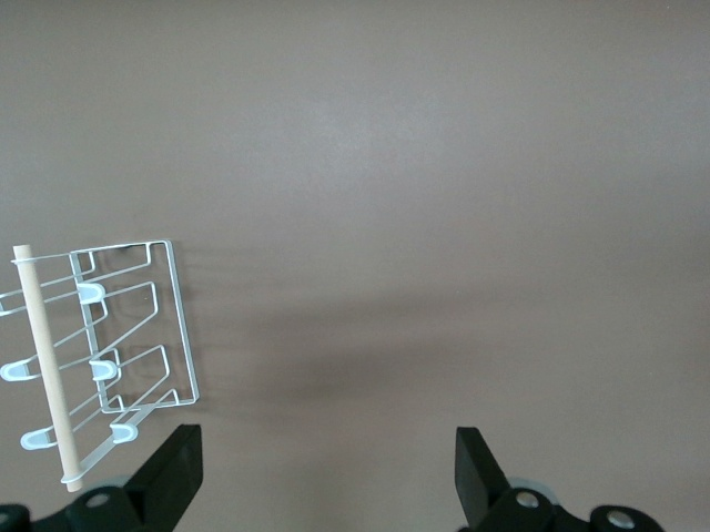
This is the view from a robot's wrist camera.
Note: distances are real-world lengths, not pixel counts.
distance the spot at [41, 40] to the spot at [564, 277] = 0.733m
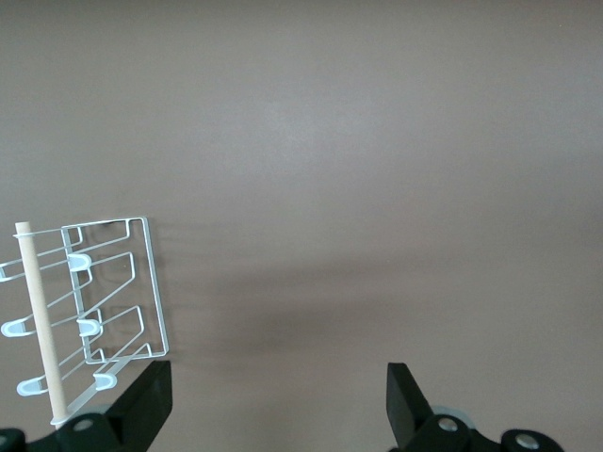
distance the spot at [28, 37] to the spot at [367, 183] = 0.554m
